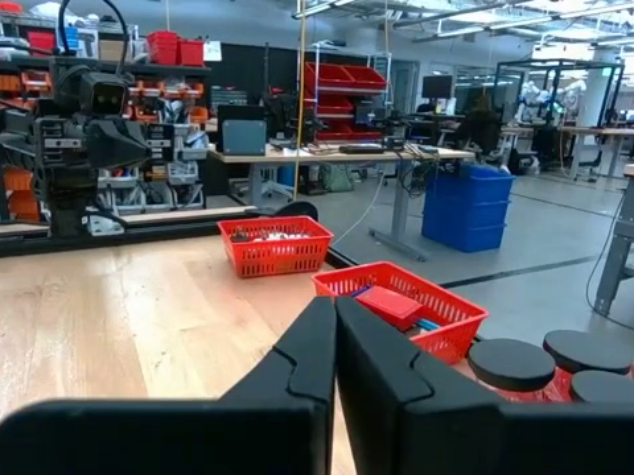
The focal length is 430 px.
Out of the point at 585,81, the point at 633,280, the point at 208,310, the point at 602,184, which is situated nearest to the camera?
the point at 208,310

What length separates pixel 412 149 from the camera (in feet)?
9.321

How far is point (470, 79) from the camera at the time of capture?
16.914 feet

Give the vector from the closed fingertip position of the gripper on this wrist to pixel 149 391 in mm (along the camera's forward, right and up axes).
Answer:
(250, -148, -113)

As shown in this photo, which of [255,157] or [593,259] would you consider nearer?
[255,157]

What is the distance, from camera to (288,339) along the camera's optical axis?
79 mm

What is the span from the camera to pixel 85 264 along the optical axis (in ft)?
2.000

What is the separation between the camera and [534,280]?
276.9 cm

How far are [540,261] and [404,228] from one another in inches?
37.53

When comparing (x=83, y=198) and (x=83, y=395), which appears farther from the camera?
(x=83, y=198)

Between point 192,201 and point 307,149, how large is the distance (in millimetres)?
749

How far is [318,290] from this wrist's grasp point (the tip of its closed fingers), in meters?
0.363

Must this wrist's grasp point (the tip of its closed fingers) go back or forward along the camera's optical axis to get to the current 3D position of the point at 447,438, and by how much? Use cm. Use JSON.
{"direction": "back", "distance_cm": 6.4}

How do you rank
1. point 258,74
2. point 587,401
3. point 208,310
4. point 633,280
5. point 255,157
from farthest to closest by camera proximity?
1. point 258,74
2. point 633,280
3. point 255,157
4. point 208,310
5. point 587,401

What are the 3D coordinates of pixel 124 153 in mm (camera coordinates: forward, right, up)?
(514, -236, 103)

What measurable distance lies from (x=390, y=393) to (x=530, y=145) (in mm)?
6228

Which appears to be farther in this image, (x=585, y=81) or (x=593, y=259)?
(x=585, y=81)

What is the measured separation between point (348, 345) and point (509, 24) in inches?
228.24

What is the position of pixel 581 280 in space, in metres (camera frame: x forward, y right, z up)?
(2.808, 1.670, -0.273)

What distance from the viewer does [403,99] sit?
4.972 meters

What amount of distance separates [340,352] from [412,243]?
334.0 centimetres

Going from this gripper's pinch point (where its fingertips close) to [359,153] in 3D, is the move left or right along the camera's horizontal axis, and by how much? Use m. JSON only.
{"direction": "right", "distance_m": 0.247}

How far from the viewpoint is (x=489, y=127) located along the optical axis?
4687mm

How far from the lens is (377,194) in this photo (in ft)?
13.735

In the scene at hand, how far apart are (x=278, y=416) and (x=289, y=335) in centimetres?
4.5

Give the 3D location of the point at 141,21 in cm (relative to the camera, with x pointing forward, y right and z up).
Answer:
(377.7, -158.2, 194.9)

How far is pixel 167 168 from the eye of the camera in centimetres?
221.9
